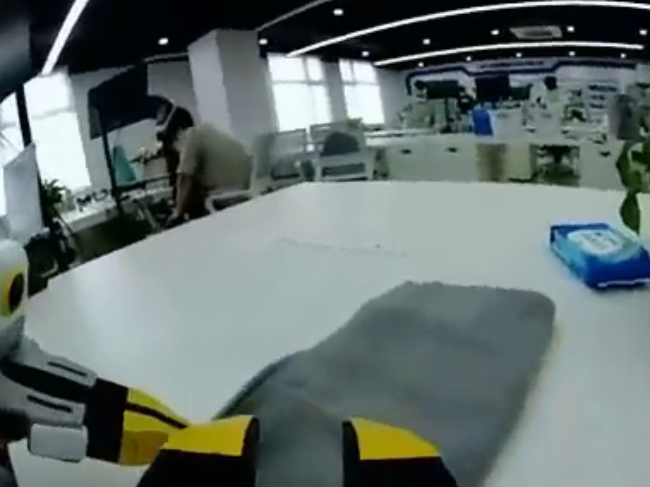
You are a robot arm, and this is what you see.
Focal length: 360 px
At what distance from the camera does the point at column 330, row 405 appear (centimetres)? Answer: I'd say 25.0 centimetres.
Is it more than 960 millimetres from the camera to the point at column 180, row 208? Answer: Yes.
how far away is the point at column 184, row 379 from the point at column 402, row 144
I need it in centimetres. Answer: Around 274.9 centimetres, point to point.
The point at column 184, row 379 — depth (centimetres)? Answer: It's about 32.1 centimetres away.
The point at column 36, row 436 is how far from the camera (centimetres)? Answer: 11.6 centimetres.
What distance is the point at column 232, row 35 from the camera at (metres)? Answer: That's 3.878 metres.
